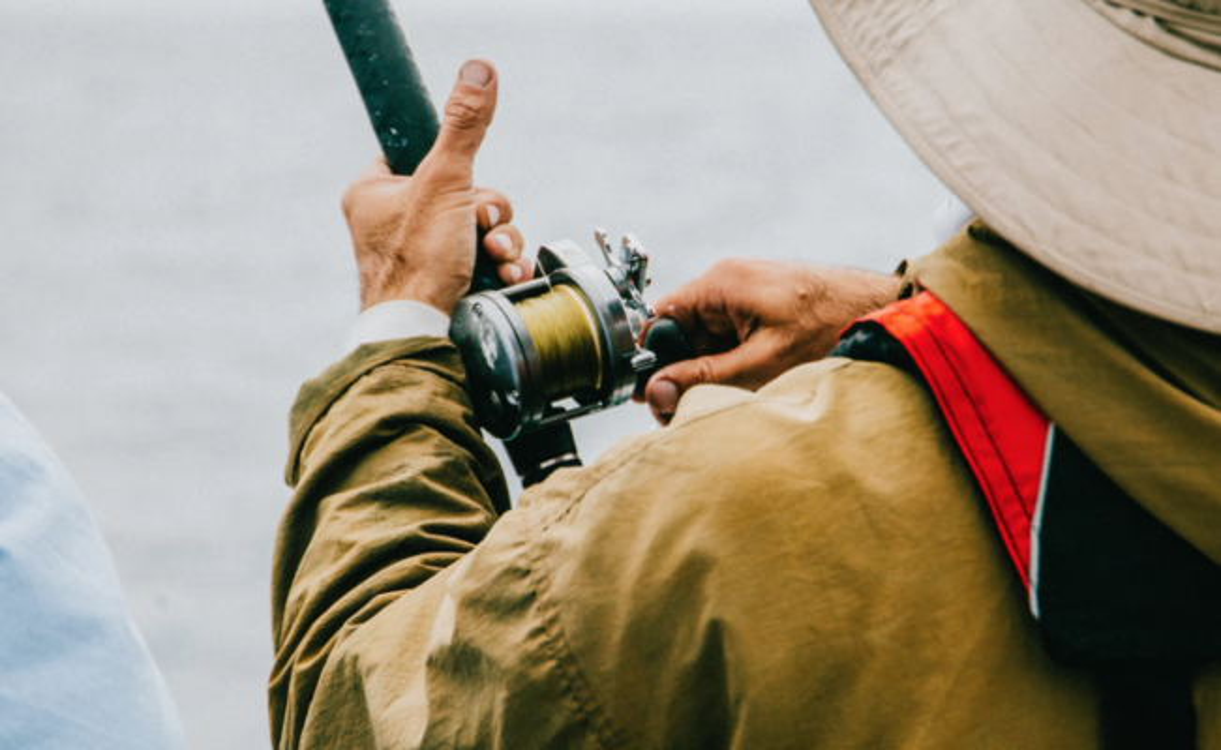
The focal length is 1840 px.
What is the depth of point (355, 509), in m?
0.917
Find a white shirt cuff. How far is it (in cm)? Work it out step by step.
Position in the image: (396, 323)
Edge pixels: (347, 332), (447, 315)
Apparent span = sqrt((447 - 347)^2 + (332 - 315)^2) = 101 px
True span: about 5.8 cm
Depth = focal length * true span / apparent span = 1840 * 5.8 / 101 = 105.7 cm
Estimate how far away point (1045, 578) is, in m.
0.731
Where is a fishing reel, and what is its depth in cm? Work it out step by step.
Position in the image: (563, 340)
Edge pixels: (471, 389), (648, 285)
Apparent span = sqrt((648 - 471)^2 + (389 - 285)^2) = 205 px
True span: about 11.7 cm
Depth = focal length * true span / apparent span = 1840 * 11.7 / 205 = 105.0 cm
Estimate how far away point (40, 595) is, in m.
0.917
